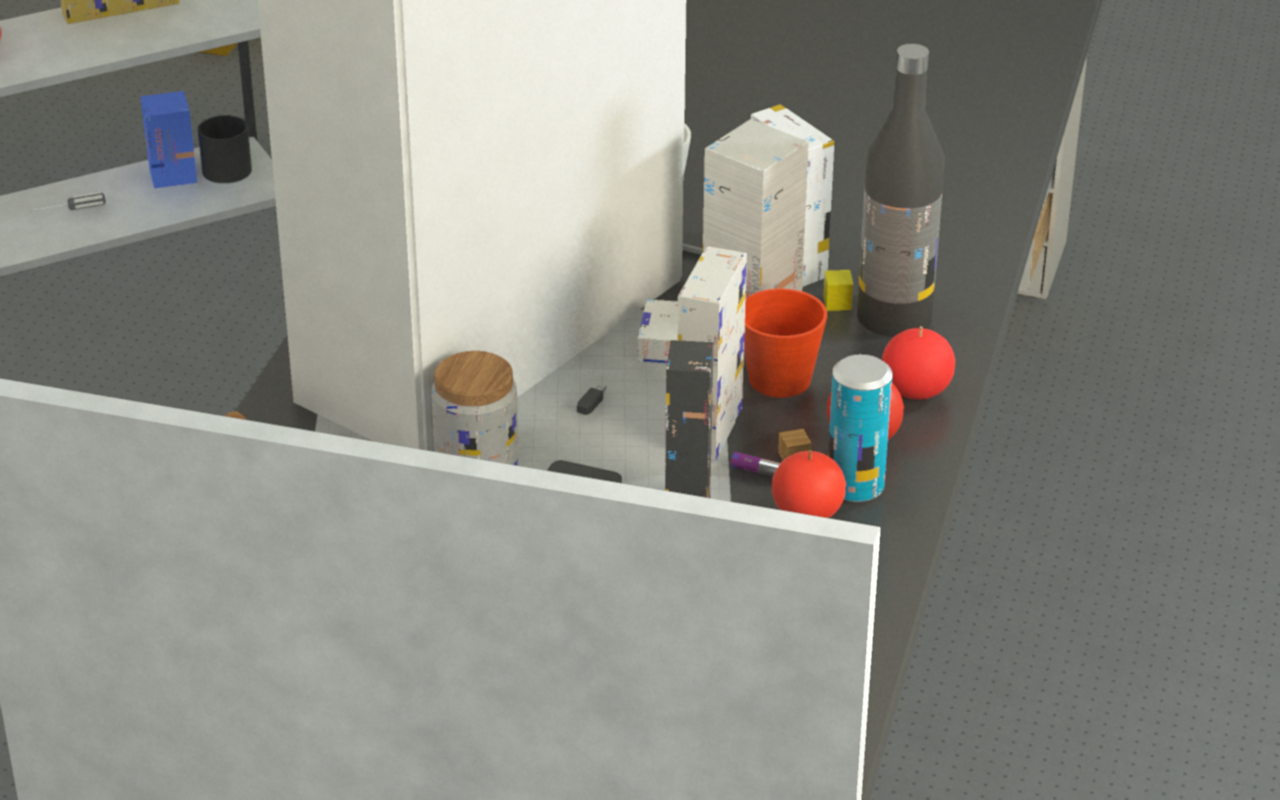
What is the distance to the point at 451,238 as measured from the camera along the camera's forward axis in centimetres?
239.0

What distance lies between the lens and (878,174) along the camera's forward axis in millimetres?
2566

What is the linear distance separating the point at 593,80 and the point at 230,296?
5.539ft

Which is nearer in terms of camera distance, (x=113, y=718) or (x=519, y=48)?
(x=113, y=718)

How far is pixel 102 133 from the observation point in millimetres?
4467

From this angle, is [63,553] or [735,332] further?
[735,332]

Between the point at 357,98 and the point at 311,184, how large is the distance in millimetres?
127

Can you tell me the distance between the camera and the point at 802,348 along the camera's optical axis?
99.80 inches

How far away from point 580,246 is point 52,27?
1.798 metres

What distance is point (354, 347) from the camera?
2.464m

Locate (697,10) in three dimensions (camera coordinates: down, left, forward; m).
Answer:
(-0.475, -0.070, 3.238)

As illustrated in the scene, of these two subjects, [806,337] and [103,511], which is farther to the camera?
[806,337]

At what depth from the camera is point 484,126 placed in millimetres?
2369

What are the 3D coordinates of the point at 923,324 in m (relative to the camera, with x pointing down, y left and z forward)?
(-0.076, -0.284, 2.666)

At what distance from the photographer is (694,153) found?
295.7cm

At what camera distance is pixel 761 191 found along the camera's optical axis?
256.0 centimetres

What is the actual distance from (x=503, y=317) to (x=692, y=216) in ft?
1.338
